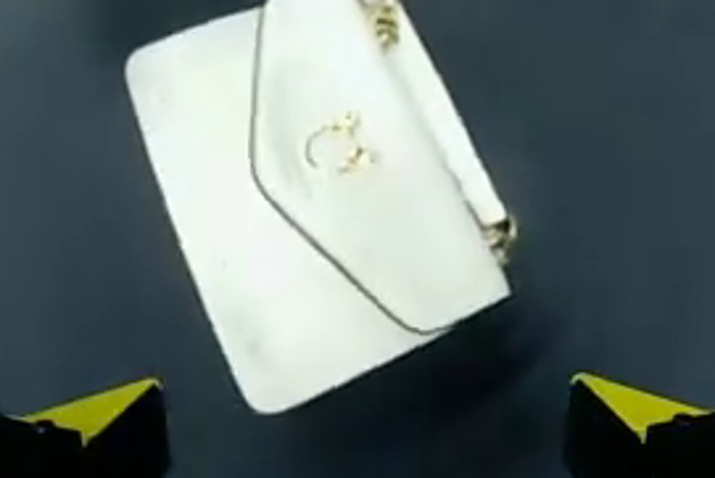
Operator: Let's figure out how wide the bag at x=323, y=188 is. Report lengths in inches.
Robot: 5.1 inches
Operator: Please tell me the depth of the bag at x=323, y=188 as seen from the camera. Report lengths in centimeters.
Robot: 25.6 centimeters
